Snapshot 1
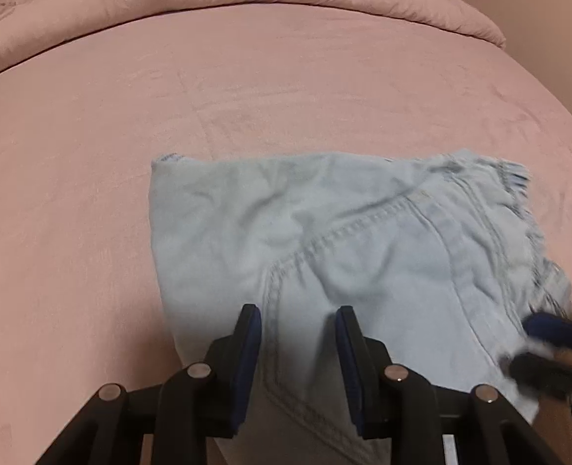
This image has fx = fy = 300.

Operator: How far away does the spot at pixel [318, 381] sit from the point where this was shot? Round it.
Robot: Around 0.10 m
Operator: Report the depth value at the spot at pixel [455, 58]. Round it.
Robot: Around 0.38 m
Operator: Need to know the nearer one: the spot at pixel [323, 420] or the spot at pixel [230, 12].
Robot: The spot at pixel [323, 420]
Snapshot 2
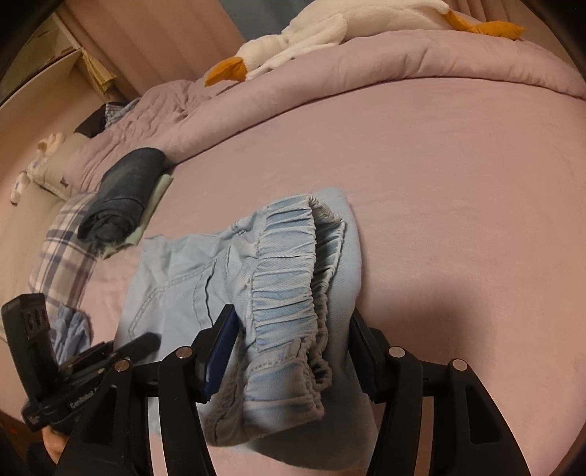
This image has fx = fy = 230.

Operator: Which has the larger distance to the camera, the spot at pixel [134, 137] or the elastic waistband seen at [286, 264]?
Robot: The spot at pixel [134, 137]
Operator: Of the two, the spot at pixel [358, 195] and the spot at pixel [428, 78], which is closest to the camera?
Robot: The spot at pixel [358, 195]
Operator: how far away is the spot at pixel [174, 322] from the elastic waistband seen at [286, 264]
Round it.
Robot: Around 0.12 m
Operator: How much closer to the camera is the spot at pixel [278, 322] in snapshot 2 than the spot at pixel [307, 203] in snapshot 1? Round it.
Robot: 0.03 m
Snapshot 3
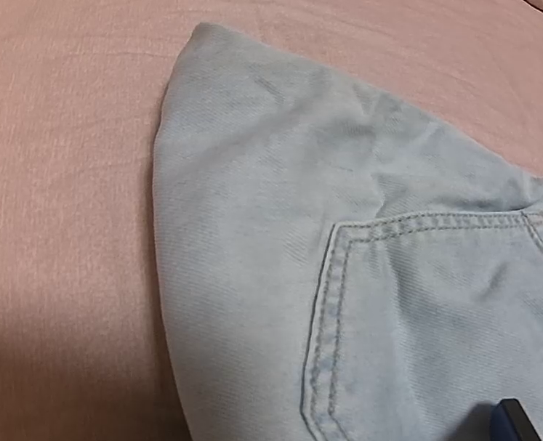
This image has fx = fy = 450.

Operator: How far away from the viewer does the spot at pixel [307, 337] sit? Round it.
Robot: Around 0.10 m
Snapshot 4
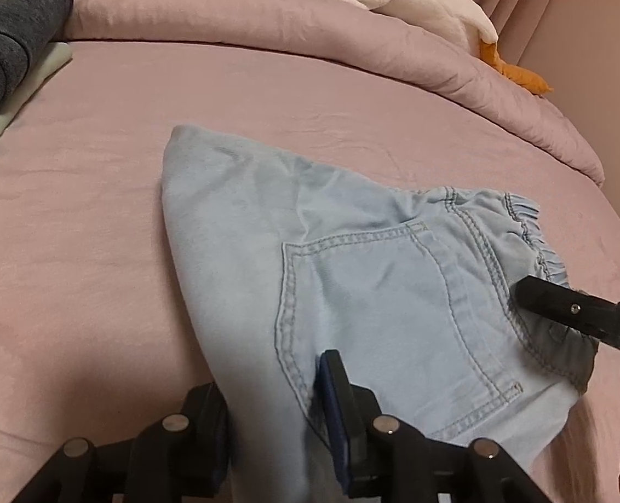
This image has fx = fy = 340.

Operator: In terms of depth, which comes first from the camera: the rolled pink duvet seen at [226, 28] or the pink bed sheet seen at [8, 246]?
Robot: The pink bed sheet
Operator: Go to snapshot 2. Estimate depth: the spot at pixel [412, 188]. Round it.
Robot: Around 0.16 m
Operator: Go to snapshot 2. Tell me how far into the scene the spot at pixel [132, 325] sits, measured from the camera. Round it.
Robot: Around 0.17 m
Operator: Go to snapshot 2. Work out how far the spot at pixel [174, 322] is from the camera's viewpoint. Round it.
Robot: Around 0.16 m
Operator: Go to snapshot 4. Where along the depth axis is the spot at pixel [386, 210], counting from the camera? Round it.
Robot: Around 0.17 m
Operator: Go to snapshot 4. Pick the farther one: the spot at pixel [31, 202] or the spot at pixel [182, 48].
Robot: The spot at pixel [182, 48]
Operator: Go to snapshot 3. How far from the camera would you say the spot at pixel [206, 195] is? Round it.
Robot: Around 0.11 m
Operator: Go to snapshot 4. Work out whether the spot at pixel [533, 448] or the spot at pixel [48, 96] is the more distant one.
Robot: The spot at pixel [48, 96]
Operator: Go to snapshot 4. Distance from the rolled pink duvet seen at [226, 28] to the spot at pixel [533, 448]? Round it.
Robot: Around 0.46 m
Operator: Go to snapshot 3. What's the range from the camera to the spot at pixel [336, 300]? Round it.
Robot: Around 0.11 m
